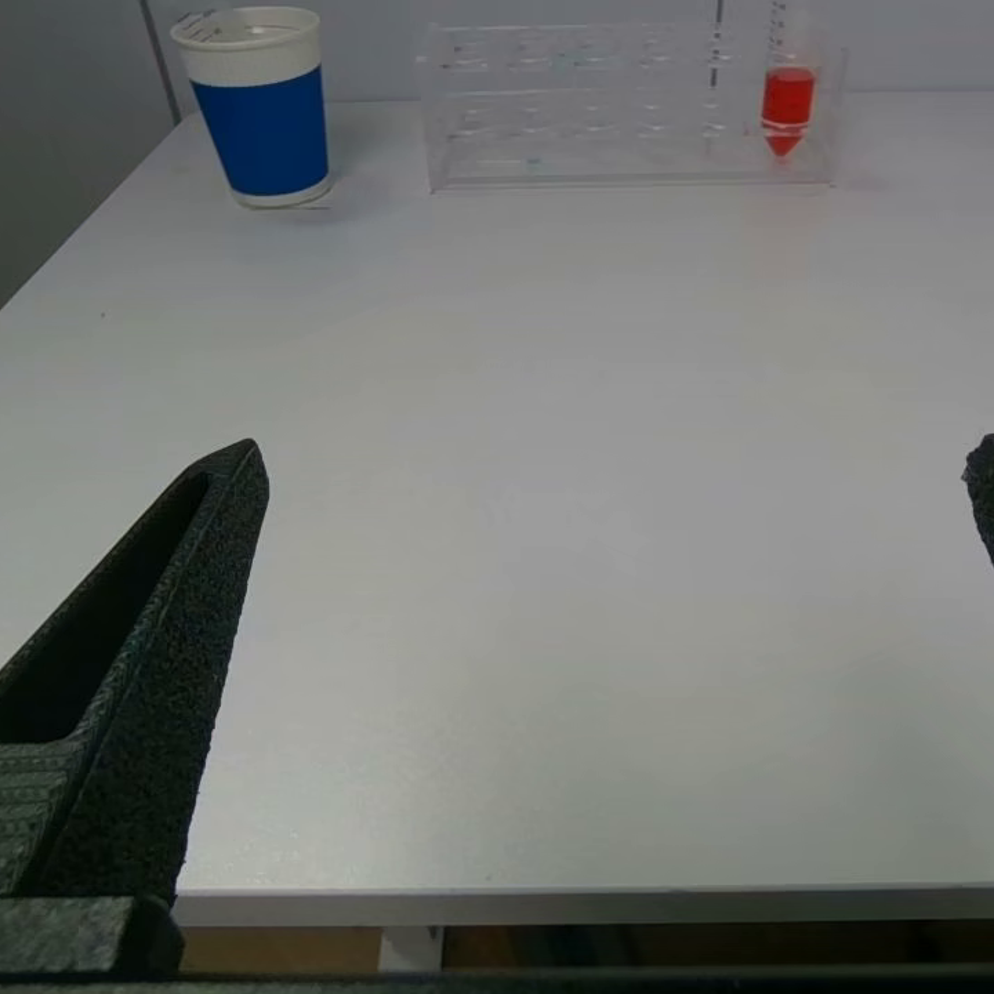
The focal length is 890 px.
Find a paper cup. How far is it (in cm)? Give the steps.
Location: (254, 71)
Edges: (202, 111), (322, 102)
Size in the image = √((322 − 202)² + (111 − 102)²) = 120 px
Physical size ≈ 6.4 cm
Depth = focal length × physical size / size in the image = 890 × 6.4 / 120 = 47.5 cm
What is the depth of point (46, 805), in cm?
6.7
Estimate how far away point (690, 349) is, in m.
0.391
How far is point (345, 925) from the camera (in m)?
0.224
